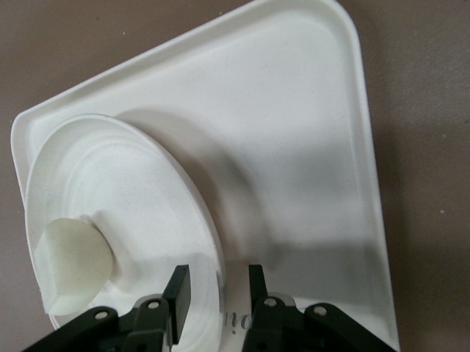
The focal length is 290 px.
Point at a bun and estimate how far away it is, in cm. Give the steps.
Position in the image: (70, 268)
Edge pixels: (63, 219), (84, 307)
Apparent span = √((84 - 63)² + (307 - 219)²) = 90 px
True span ≈ 6.4 cm
Distance from the camera = focal length · true span / apparent span = 290 · 6.4 / 90 = 20.6 cm
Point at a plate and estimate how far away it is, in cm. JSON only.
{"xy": [125, 191], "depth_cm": 19.8}
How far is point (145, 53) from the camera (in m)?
0.17
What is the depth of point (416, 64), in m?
0.12
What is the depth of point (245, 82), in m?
0.15
